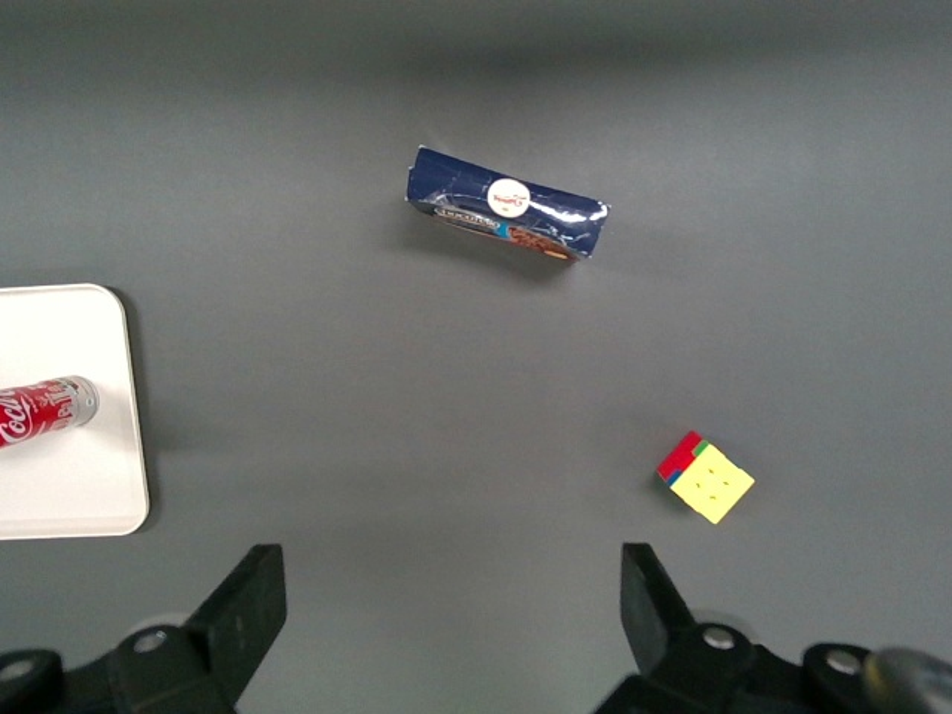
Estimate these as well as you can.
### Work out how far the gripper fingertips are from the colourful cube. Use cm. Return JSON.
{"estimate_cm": 43.1}

